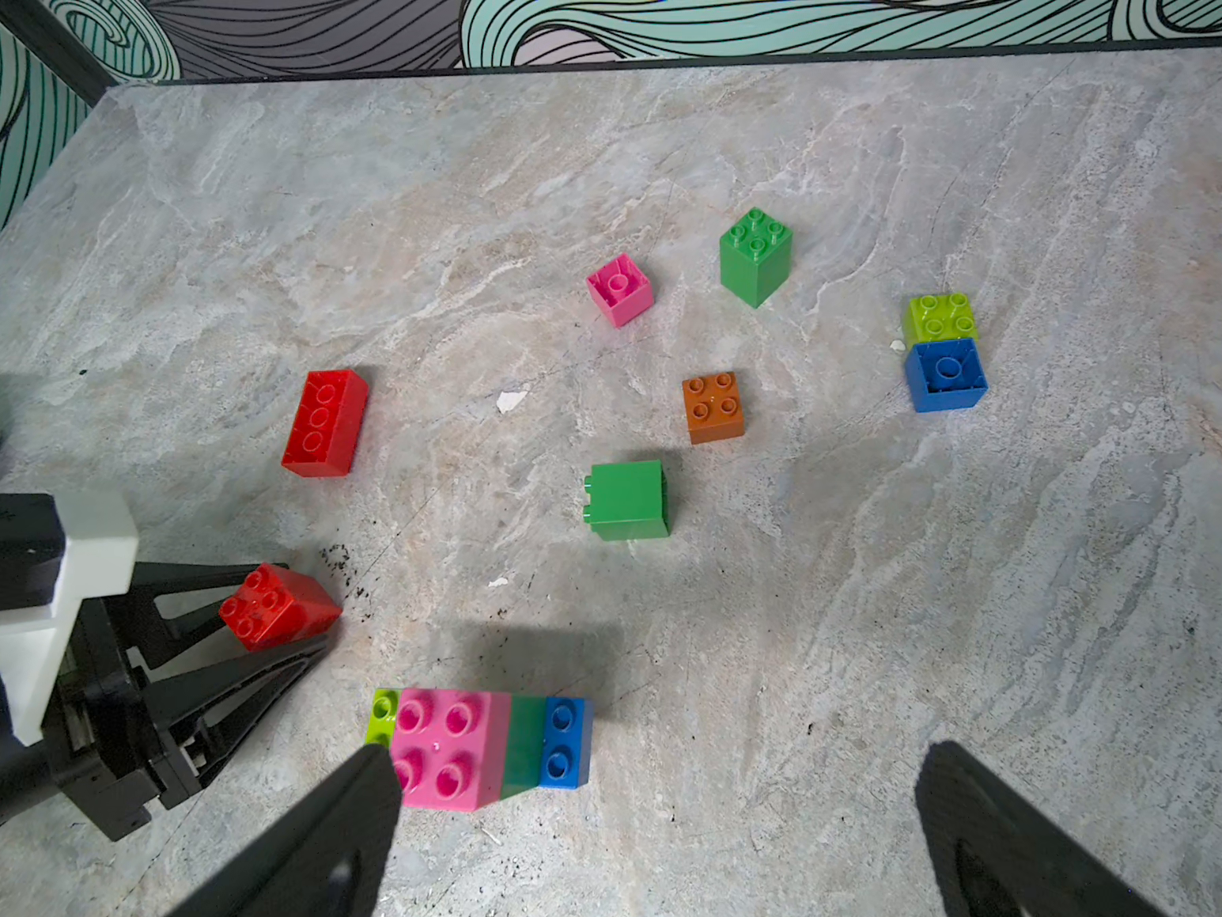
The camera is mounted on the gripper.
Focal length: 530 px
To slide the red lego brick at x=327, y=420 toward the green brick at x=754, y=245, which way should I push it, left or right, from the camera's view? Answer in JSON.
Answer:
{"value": "right"}
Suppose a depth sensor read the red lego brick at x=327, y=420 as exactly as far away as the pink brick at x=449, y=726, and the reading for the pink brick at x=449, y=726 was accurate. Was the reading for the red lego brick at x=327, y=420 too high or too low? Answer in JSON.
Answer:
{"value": "too low"}
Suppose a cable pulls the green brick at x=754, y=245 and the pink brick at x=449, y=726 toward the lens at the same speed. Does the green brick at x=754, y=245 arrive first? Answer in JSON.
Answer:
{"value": "no"}
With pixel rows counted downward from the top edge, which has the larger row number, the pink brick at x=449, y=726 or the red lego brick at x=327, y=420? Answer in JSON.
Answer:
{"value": "the pink brick"}
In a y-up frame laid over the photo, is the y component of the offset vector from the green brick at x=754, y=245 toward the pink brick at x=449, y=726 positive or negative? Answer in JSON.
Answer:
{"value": "negative"}
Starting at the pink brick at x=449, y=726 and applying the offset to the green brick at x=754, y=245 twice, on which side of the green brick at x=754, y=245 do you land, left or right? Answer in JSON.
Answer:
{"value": "right"}
